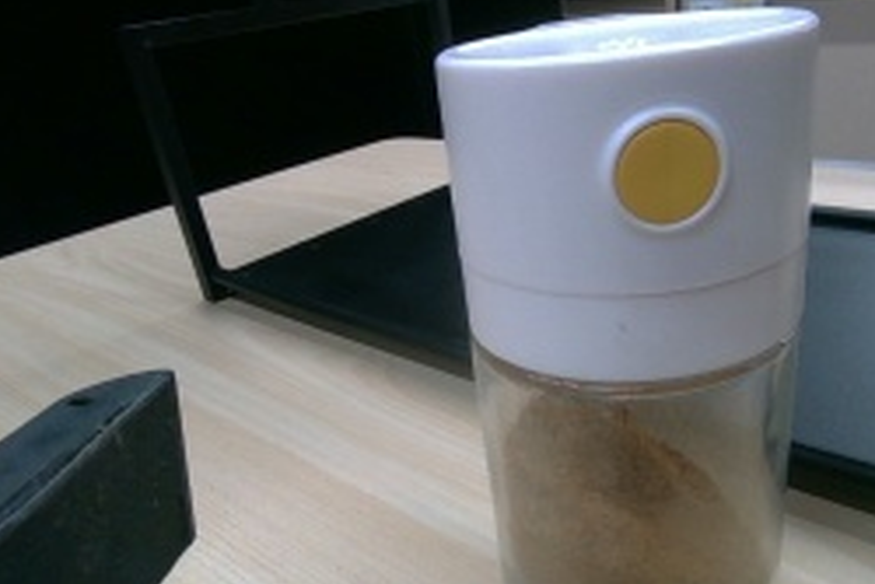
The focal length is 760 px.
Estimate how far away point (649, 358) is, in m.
0.125
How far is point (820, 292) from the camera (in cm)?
33.1
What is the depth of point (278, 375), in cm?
34.3
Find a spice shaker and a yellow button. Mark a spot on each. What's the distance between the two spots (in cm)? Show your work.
Spice shaker: at (628, 120), depth ~ 10.9 cm
Yellow button: at (666, 176), depth ~ 11.2 cm
Offset across the image ~ 1.0 cm
Depth offset = 11.2 - 10.9 = 0.3 cm
Straight-line distance = sqrt(offset across the image**2 + depth offset**2) = sqrt(1.0**2 + 0.3**2) = 1.0 cm
